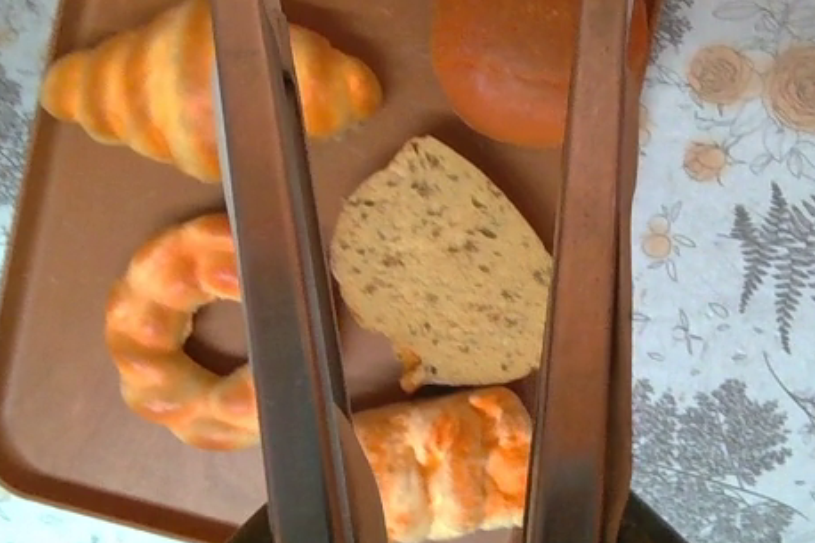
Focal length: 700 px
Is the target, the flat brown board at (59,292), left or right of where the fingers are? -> left
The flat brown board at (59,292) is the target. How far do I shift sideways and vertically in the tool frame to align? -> 184 millimeters to the left, then 83 millimeters down
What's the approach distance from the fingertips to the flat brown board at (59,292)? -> 222 millimeters
